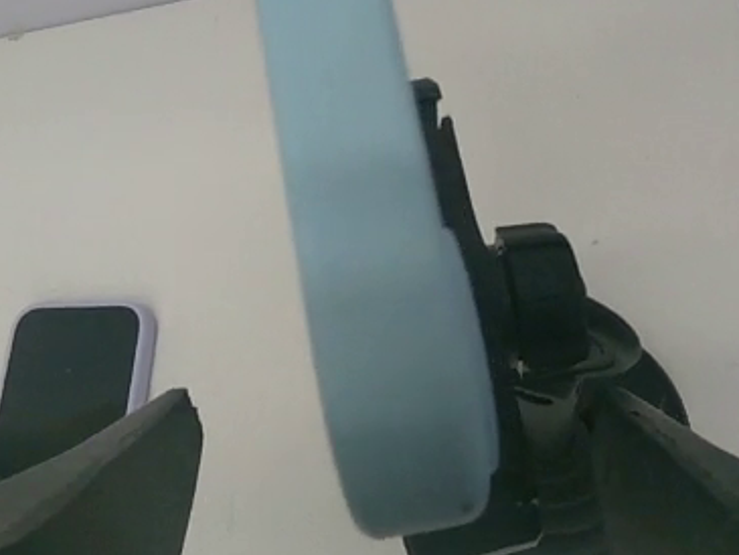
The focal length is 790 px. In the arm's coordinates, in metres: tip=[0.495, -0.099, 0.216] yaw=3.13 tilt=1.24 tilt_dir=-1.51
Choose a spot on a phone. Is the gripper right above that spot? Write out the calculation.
Phone: at (79, 365)
Going straight down, the gripper lands at: (493, 515)
Gap right in the picture ≈ -0.196 m
Gap up in the picture ≈ 0.073 m
Picture right, in the arm's axes = (cos(yaw), sin(yaw)) = (cos(3.13), sin(3.13)) = (-1.000, 0.012)
Picture up, in the arm's axes = (-sin(yaw), cos(yaw)) = (-0.012, -1.000)
Move = gap right × picture right + gap up × picture up = -0.196 × (-1.000, 0.012) + 0.073 × (-0.012, -1.000) = (0.195, -0.075) m
New position = tip + move = (0.495, -0.099) + (0.195, -0.075) = (0.690, -0.174) m
Length of the move = √(0.195² + (-0.075)²) = 0.209 m
Lined up (within 0.02 m)? 0.209 ≥ 0.02, so no
